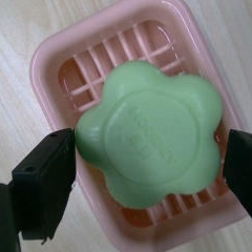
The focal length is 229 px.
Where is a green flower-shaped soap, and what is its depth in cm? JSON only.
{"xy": [152, 142], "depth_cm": 9.3}
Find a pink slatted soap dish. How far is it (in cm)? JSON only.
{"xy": [58, 63], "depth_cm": 11.9}
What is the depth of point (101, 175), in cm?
12.0
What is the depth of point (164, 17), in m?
0.110
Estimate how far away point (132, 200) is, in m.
0.099
